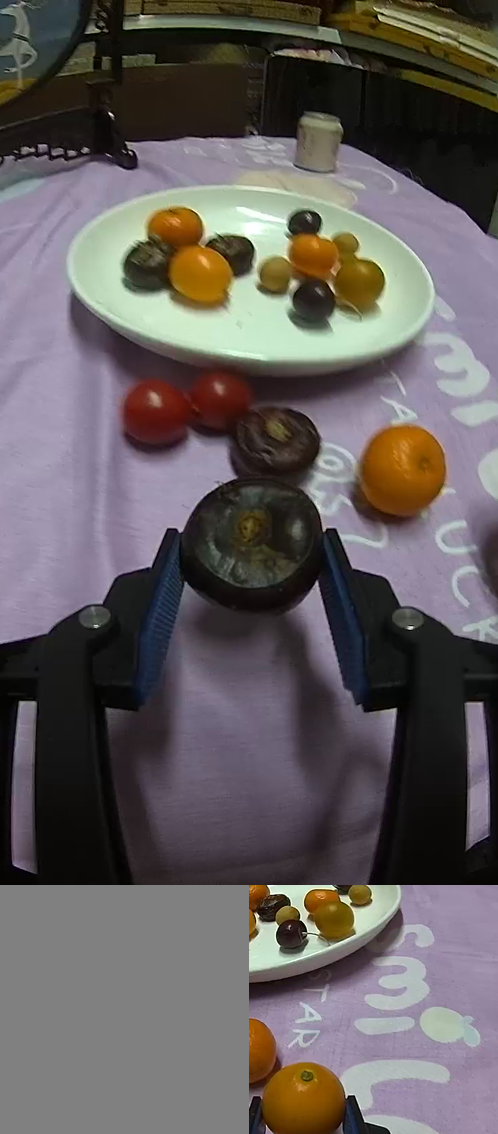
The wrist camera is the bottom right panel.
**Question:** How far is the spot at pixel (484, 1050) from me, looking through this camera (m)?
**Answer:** roughly 0.172 m

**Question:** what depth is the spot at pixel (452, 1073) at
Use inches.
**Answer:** roughly 6.4 in

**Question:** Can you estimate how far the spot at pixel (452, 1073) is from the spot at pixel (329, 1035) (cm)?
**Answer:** roughly 8.5 cm

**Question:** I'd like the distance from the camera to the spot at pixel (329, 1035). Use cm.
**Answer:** roughly 18.6 cm

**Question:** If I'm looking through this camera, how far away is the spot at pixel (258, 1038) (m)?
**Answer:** roughly 0.148 m

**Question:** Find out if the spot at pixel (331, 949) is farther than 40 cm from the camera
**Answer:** no

